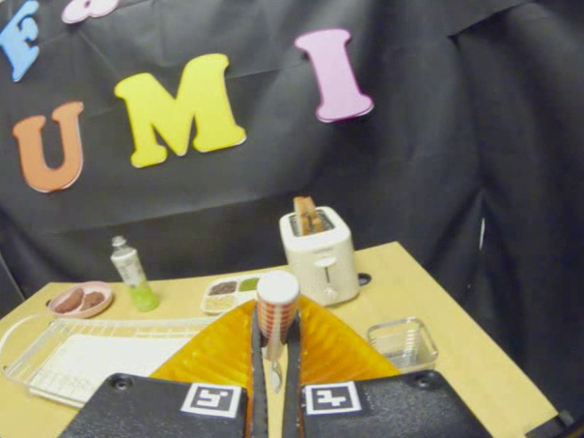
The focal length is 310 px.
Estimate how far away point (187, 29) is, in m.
0.764
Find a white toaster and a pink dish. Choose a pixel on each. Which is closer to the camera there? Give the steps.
White toaster: at (322, 249), depth ≈ 52.6 cm
Pink dish: at (96, 286), depth ≈ 73.7 cm
Comparison: 52.6 < 73.7
Closer: white toaster
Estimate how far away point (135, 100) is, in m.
0.798
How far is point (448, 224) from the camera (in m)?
0.822
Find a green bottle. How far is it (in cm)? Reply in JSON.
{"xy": [125, 259], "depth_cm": 59.4}
